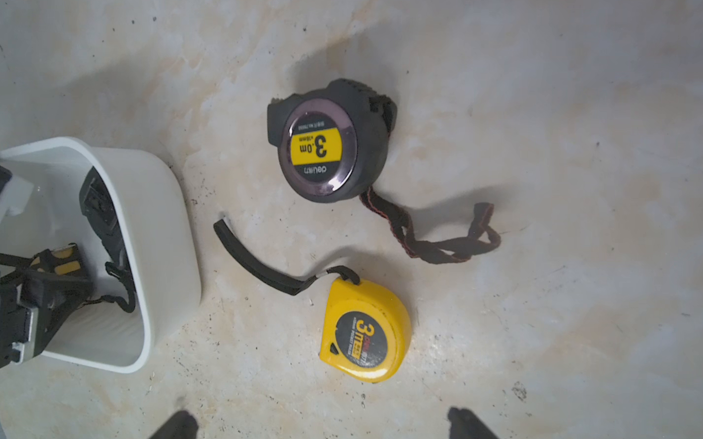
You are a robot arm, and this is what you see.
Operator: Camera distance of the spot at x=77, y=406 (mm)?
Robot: It's roughly 409 millimetres from the lens.
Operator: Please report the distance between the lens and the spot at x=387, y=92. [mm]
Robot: I'd estimate 196 millimetres.
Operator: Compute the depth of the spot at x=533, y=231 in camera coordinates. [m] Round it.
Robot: 0.19 metres or so.
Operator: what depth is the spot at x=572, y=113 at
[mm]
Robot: Looks like 170 millimetres.
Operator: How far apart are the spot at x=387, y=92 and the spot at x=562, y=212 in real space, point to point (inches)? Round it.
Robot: I'd say 4 inches.
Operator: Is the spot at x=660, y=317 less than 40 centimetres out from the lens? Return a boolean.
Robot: true
